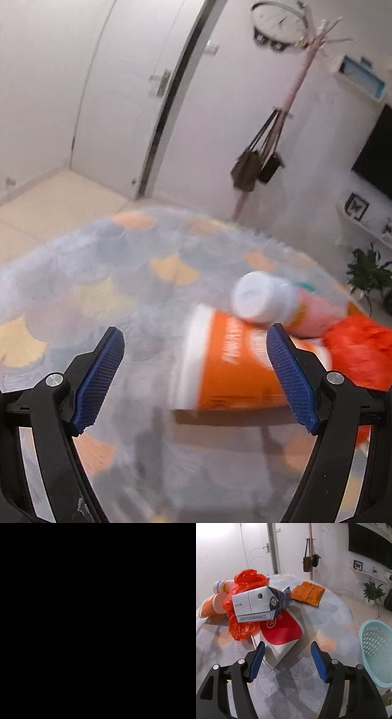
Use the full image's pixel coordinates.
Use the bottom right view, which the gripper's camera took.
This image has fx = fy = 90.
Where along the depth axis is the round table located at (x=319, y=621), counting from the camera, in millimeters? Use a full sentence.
The estimated depth of the round table located at (x=319, y=621) from the camera is 180 mm.
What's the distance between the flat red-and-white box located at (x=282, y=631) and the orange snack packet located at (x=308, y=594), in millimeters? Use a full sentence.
A string stretched from the flat red-and-white box located at (x=282, y=631) to the orange snack packet located at (x=308, y=594) would measure 147 mm.
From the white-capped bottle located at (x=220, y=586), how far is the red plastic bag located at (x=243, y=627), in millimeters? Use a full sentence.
The 3D distance between the white-capped bottle located at (x=220, y=586) and the red plastic bag located at (x=243, y=627) comes to 156 mm.
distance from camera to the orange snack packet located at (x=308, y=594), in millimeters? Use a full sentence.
Looking through the camera, the orange snack packet located at (x=308, y=594) is about 229 mm away.
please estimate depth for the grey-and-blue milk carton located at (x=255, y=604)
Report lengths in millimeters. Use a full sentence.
The grey-and-blue milk carton located at (x=255, y=604) appears at a camera distance of 91 mm.
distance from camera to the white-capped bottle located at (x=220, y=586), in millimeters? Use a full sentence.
The z-distance from the camera to the white-capped bottle located at (x=220, y=586) is 171 mm.
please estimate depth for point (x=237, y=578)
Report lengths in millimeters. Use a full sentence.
The depth of point (x=237, y=578) is 111 mm.
